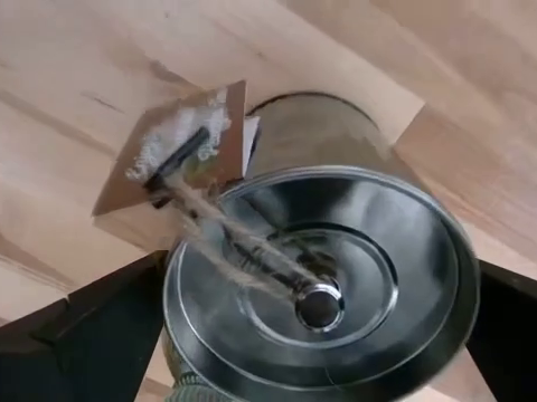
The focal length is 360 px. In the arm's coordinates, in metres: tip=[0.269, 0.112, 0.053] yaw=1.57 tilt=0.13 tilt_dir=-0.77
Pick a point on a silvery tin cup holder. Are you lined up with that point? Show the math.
Silvery tin cup holder: at (321, 274)
Where the gripper would land: (311, 264)
Gap right in the picture: about 0.001 m
Gap up in the picture: about 0.013 m, ignoring height (the point only appears below the landing spot because of the viewpoint)
Picture right, in the arm's axes = (cos(yaw), sin(yaw)) = (cos(1.57), sin(1.57)) = (0.001, 1.000)
Picture up, in the arm's axes = (-sin(yaw), cos(yaw)) = (-1.000, 0.001)
Move = gap right * picture right + gap up * picture up = 0.001 * (0.001, 1.000) + 0.013 * (-1.000, 0.001) = (-0.013, 0.001) m
Goal = tip + move = (0.269, 0.112) + (-0.013, 0.001) = (0.256, 0.113) m
Distance to move = sqrt((-0.013)^2 + 0.001^2) = 0.013 m
Lined up (within 0.02 m)? 0.013 < 0.02, so yes
